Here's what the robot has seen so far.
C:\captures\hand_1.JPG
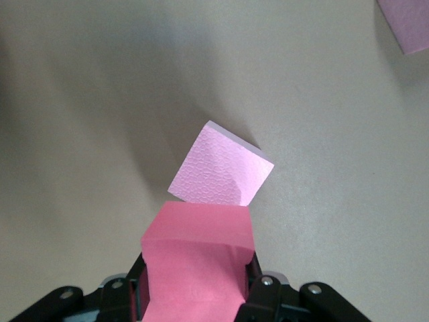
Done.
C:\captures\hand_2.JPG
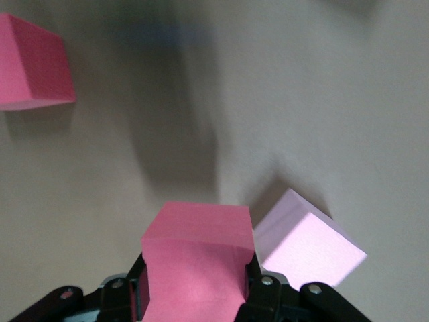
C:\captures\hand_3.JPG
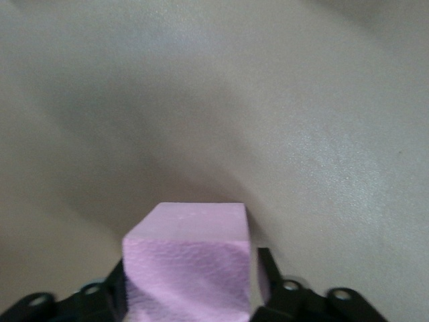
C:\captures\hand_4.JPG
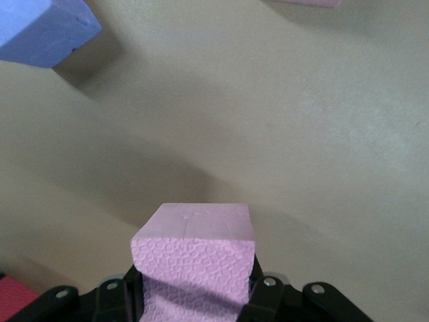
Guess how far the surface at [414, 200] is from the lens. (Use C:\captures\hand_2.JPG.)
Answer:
25.5 cm
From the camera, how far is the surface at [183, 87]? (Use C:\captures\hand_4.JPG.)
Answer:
21.4 cm
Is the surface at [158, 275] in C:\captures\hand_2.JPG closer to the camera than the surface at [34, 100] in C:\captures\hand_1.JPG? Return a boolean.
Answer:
True
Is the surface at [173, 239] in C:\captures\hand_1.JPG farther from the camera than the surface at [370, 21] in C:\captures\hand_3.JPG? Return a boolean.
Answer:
False
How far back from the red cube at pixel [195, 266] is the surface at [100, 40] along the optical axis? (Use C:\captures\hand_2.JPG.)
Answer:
10.5 cm
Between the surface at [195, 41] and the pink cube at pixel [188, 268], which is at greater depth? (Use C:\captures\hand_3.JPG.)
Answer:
The surface at [195, 41]
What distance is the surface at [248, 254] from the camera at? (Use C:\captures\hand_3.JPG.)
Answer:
11.5 cm
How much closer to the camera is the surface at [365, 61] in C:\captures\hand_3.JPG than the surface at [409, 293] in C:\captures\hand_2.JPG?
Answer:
12.0 cm
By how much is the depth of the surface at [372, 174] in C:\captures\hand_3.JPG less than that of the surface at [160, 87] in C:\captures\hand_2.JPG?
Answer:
7.8 cm
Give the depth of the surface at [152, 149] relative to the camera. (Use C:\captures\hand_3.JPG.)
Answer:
17.6 cm
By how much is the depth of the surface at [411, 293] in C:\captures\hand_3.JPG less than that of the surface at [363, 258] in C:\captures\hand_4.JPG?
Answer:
5.7 cm
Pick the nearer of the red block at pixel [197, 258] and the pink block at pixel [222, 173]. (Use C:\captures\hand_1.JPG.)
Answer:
The red block
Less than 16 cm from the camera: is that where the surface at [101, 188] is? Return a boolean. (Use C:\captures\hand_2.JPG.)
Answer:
False
